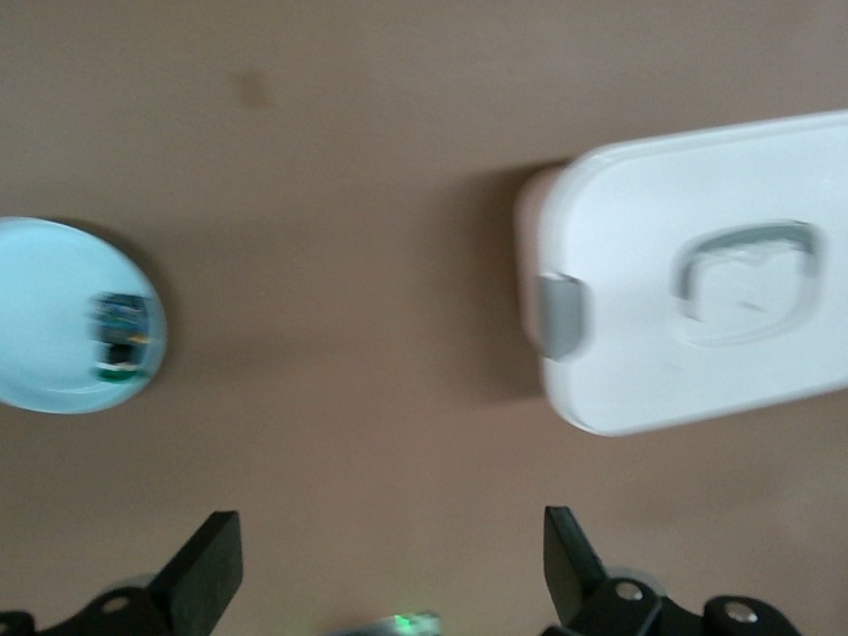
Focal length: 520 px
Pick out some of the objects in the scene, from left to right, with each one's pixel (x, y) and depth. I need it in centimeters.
1. light blue plate: [52, 274], 46.1 cm
2. white plastic container: [671, 280], 39.1 cm

